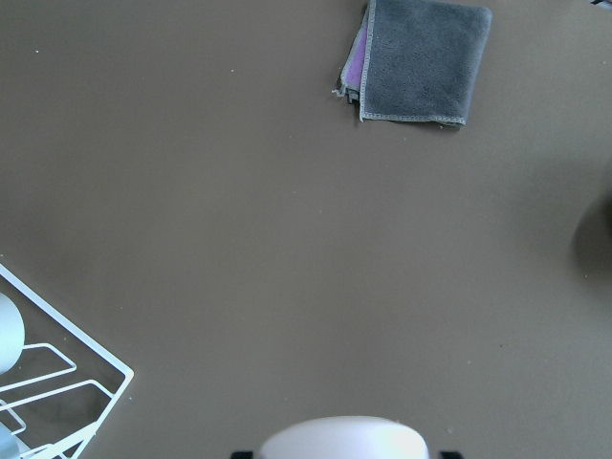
I want to know how far the surface at 26,443 is from the surface at 369,42. 543mm
If I'm looking through this camera, how far away is the surface at 415,266? 431mm
Report the depth value at the surface at 243,387. 437mm
I'd like the distance from the camera to the surface at 26,443. 455mm
What's the 3D distance the surface at 415,266 to the surface at 513,109? 183mm
